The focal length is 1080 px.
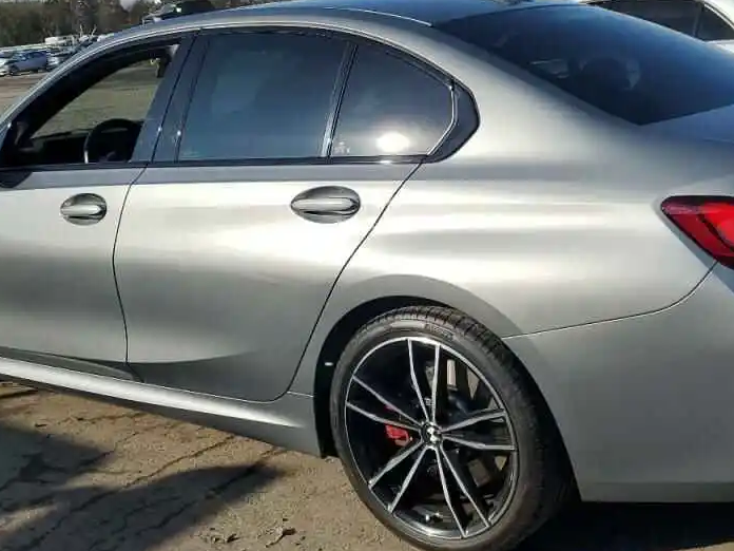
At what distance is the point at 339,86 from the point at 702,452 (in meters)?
1.52

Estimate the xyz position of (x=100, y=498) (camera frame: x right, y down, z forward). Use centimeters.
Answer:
(-92, 77, 371)

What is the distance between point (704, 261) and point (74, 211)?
223 cm

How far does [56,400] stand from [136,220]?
4.88ft

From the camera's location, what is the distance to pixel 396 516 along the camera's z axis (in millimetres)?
3174

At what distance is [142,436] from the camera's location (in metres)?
4.26

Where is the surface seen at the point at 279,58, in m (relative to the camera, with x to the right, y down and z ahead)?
(-0.28, -0.70, 3.48)

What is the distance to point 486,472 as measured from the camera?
3049 mm

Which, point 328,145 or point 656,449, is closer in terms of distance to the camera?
point 656,449

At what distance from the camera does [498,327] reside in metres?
2.80

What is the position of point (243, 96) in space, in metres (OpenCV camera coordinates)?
(-0.41, -0.59, 3.55)

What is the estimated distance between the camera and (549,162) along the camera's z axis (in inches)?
112

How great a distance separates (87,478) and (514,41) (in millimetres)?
2137

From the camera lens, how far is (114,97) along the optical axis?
14.1ft

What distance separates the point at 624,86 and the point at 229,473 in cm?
191

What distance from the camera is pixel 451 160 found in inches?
118

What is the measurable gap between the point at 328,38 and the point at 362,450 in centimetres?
128

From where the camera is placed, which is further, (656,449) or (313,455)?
(313,455)

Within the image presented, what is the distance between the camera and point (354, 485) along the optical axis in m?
3.26

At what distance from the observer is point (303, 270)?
3.16 m

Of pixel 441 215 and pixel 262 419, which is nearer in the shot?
pixel 441 215
